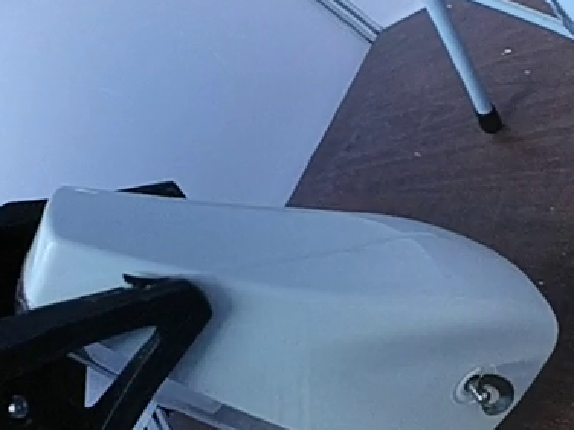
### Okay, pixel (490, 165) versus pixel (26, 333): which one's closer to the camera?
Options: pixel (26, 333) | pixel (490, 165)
pixel (26, 333)

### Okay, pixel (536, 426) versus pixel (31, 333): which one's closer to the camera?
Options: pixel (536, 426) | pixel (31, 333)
pixel (31, 333)

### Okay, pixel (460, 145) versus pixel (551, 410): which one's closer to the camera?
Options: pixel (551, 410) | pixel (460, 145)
pixel (551, 410)

